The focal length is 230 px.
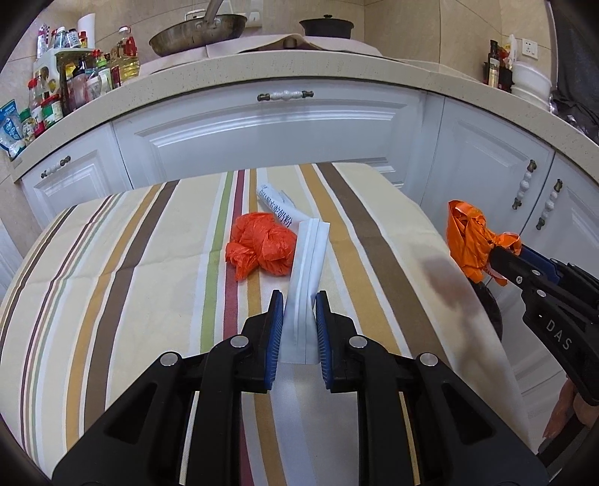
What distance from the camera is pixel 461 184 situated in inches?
19.46

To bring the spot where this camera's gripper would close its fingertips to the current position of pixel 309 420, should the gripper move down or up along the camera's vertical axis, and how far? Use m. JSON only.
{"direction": "down", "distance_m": 0.081}

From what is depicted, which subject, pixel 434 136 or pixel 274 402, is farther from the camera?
pixel 434 136

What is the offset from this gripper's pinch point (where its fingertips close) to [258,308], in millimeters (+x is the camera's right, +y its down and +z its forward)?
(-35, 21, 55)

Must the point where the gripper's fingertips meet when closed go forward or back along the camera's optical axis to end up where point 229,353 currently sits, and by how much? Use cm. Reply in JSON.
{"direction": "back", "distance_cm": 6.3}

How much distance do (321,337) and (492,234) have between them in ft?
0.51

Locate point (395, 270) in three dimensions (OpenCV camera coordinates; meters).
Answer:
(0.092, 0.028, 0.211)

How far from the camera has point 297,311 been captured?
0.11 m

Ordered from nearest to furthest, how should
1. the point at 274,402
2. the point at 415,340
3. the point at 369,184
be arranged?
the point at 274,402 < the point at 415,340 < the point at 369,184

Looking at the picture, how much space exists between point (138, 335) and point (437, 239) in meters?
0.33

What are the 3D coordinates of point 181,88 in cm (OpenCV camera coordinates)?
(-23.2, -29.8, 33.0)

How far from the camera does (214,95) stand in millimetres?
375

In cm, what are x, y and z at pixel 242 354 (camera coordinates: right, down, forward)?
(-2.0, 3.8, 7.0)

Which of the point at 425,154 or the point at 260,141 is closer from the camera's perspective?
the point at 260,141

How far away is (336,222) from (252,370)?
22.3 cm

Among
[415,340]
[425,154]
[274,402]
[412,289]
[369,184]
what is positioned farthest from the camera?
[425,154]

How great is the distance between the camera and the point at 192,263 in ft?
0.73

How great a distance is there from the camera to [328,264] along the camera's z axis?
221 millimetres

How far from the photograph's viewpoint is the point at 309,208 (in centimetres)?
29.3

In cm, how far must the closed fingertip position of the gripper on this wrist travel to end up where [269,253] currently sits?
6.4

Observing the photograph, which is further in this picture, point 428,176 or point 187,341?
point 428,176

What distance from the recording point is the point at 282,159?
522 millimetres

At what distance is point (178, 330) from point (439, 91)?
71.1cm

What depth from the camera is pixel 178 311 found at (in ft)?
0.59

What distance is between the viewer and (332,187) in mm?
334

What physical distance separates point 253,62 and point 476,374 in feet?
1.82

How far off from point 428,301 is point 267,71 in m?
0.47
